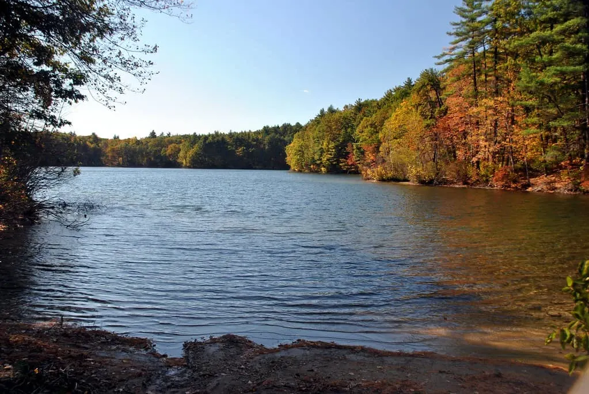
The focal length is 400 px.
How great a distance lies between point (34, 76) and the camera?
25.0 feet

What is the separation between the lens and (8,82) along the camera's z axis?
736 centimetres

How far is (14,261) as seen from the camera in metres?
11.7

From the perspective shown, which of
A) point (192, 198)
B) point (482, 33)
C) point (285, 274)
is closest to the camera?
point (285, 274)

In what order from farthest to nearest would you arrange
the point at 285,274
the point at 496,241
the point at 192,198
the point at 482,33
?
the point at 482,33, the point at 192,198, the point at 496,241, the point at 285,274

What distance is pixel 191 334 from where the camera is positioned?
6.88 m

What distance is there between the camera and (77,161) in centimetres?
1762

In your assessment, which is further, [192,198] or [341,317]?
[192,198]

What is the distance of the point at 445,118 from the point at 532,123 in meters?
12.4

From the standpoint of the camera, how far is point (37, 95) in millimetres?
7941

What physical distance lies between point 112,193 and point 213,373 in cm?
3726

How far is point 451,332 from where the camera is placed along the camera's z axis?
7176 millimetres

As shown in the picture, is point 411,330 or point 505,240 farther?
point 505,240

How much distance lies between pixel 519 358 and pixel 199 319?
540 centimetres

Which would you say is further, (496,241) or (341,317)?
(496,241)

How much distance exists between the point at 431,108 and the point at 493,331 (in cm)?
5377

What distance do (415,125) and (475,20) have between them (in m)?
14.6

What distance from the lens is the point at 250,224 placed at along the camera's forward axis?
67.4ft

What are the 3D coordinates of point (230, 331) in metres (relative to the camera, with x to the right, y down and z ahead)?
(-1.14, 2.37, 7.12)

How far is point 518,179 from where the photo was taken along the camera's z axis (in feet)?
138

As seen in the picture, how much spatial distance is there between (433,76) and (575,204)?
109 feet

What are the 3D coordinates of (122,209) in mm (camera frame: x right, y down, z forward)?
(-11061, 814, 25906)

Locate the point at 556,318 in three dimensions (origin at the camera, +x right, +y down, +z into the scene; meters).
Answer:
(5.02, 2.33, 7.73)
